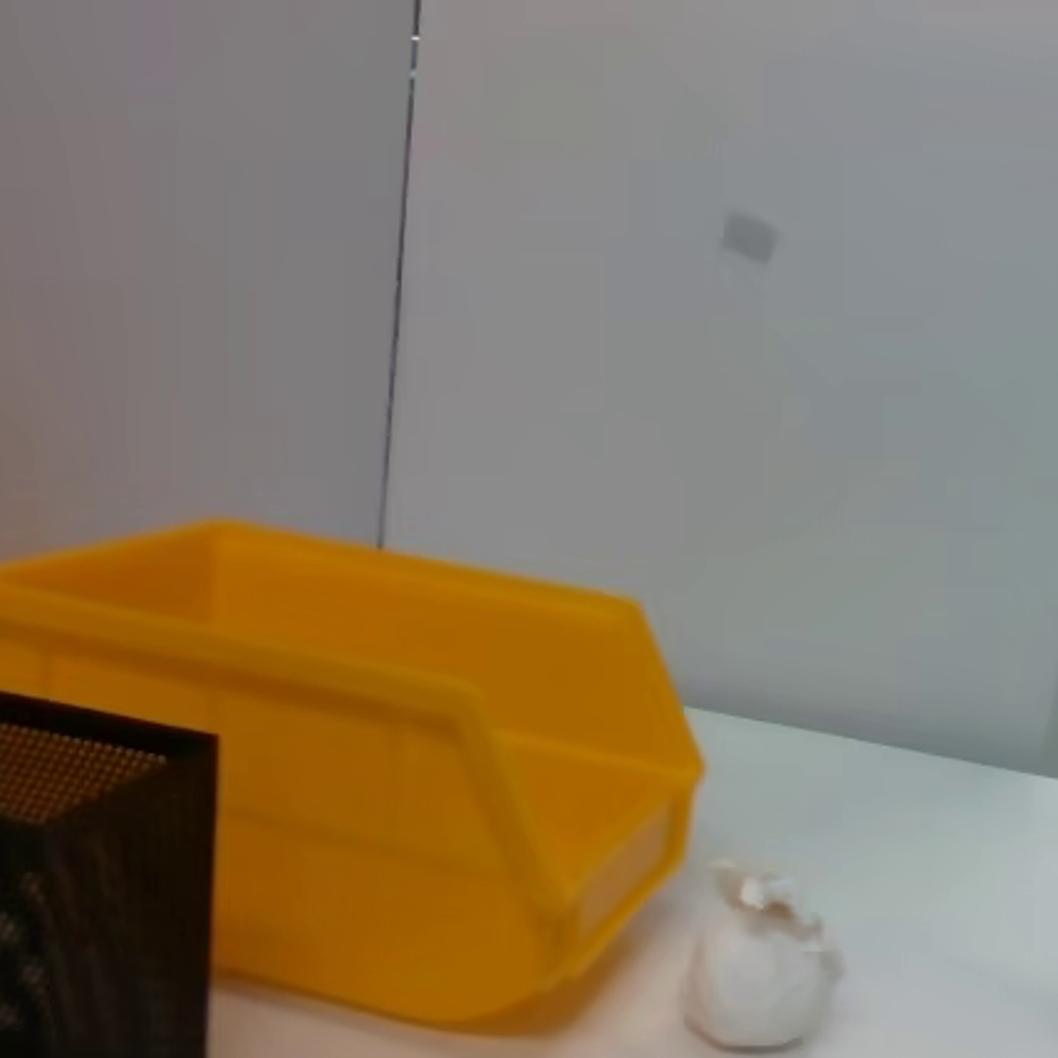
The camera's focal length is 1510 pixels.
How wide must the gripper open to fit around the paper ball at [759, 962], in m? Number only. 0.051
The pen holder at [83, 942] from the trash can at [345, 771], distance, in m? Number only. 0.106
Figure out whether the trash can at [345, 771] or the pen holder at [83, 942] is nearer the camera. pen holder
